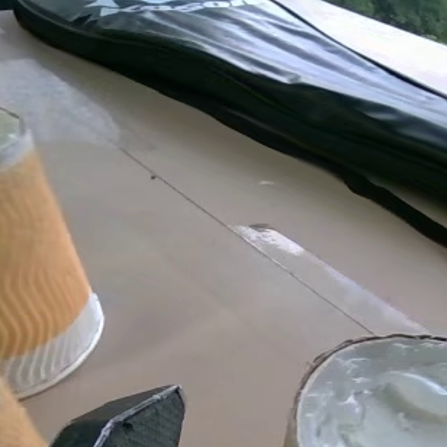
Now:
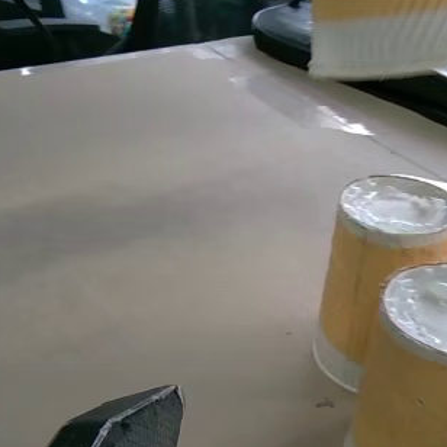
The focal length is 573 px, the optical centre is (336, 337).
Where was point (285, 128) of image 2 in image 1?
hidden
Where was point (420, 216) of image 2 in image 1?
out of view
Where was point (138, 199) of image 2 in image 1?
out of view
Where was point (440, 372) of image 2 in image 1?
out of view
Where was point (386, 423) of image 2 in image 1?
out of view
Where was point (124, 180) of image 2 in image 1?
out of view
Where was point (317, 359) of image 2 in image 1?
out of view
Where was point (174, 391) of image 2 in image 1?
on the gripper
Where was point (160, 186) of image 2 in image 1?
out of view
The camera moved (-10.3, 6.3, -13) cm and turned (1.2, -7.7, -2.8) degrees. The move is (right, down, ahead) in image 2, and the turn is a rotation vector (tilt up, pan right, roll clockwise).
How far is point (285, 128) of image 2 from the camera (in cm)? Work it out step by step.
Match in image 1: hidden, so can't triangulate
Depth by eye ≈ 50.4 cm
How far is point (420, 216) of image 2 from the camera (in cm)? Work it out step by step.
Match in image 1: out of view, so can't triangulate
Depth by eye ≈ 23.7 cm
